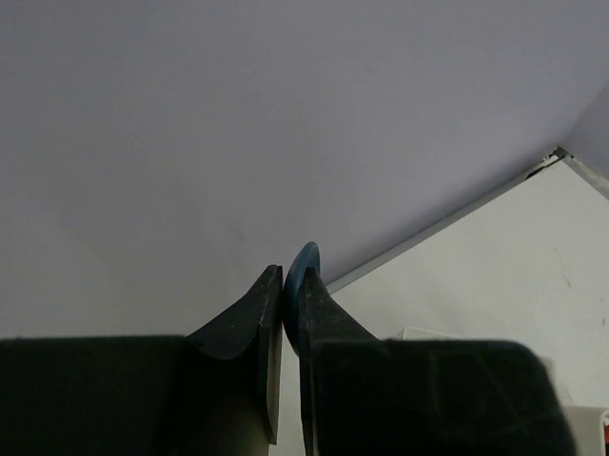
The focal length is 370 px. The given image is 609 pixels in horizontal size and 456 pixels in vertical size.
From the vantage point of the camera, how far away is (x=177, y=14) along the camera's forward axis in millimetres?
139

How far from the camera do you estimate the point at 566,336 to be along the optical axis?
0.399m

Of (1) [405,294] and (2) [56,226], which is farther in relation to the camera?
(1) [405,294]

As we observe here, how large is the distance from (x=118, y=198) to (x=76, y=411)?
0.185m

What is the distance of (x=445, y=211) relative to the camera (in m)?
0.500

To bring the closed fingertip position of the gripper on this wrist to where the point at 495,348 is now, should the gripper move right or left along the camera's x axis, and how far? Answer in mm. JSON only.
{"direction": "right", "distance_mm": 22}

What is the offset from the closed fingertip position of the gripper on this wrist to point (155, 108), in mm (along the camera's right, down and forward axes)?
(-62, -72, 16)

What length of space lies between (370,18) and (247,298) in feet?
0.524

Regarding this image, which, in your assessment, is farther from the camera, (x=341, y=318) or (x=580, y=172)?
(x=580, y=172)

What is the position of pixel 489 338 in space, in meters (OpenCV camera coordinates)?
(0.198, 0.114, 0.401)

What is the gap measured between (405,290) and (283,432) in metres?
0.201

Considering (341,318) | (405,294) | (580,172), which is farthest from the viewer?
(580,172)

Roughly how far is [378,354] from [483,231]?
48.3 cm

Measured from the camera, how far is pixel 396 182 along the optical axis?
1.169ft

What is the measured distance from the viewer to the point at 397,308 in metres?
0.420

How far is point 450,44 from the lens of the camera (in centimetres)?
23.7

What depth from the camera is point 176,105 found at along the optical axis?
0.556 feet

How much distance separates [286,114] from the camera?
0.690ft

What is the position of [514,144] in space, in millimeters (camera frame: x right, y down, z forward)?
(251, -108, 447)

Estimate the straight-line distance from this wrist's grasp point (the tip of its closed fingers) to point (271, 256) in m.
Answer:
0.192

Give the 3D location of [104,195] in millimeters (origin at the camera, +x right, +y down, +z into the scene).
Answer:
(-103, -19, 187)

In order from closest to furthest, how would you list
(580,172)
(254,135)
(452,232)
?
(254,135) < (452,232) < (580,172)

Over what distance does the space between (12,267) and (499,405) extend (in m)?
0.236

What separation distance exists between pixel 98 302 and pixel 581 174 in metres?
0.608

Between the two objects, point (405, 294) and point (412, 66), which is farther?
point (405, 294)

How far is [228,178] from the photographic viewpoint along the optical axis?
0.743ft

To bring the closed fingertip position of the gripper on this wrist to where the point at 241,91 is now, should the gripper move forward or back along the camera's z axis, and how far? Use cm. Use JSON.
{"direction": "forward", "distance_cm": 3.3}
